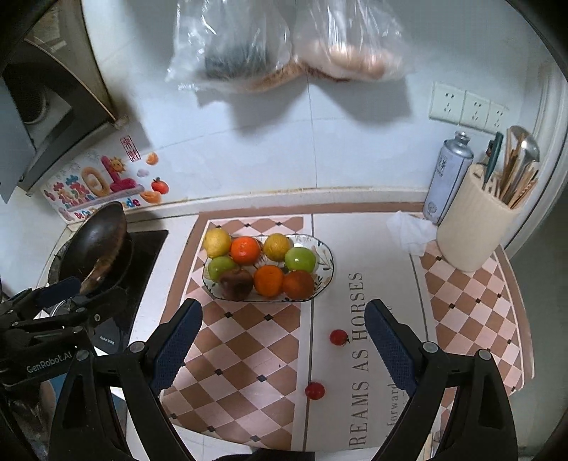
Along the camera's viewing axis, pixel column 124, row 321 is 418mm out.
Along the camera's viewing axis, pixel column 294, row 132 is 422mm out.
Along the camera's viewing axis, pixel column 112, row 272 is 413mm out.
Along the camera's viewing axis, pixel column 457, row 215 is 345mm out.
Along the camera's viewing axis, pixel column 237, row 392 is 314mm out.
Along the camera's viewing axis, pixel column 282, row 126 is 413mm out.
